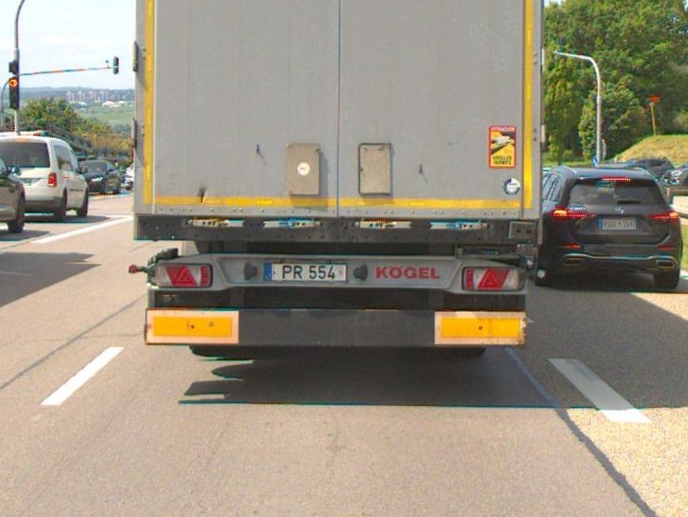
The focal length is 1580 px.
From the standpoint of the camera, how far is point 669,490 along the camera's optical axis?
751 centimetres

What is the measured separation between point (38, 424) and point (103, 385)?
1567 mm

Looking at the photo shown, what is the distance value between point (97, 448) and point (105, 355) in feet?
12.6

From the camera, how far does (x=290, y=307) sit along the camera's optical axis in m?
10.7

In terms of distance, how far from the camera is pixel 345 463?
8.27 m

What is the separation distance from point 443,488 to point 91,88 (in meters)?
3.53

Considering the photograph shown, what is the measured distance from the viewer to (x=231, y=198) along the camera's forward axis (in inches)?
383

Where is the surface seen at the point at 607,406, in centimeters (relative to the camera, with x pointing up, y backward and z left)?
(-89, -1007, -166)

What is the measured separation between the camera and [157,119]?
32.1 feet

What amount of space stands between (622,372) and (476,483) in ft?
14.4

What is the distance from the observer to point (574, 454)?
27.6 feet

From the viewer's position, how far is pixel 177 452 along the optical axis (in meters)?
8.42

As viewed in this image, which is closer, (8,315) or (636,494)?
(636,494)

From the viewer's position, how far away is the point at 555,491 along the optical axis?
757 cm

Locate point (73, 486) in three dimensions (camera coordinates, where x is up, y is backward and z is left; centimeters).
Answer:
(-101, -751, 127)

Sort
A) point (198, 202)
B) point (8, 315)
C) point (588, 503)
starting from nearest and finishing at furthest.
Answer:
point (588, 503) → point (198, 202) → point (8, 315)

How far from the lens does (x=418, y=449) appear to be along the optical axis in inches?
338

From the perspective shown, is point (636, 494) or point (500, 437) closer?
point (636, 494)

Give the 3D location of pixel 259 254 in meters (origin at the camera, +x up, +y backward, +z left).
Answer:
(0.04, -11.95, 0.63)

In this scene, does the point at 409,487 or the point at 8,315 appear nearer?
the point at 409,487

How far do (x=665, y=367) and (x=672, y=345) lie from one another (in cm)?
156

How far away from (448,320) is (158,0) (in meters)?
2.60

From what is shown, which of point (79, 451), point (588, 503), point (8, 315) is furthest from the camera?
point (8, 315)
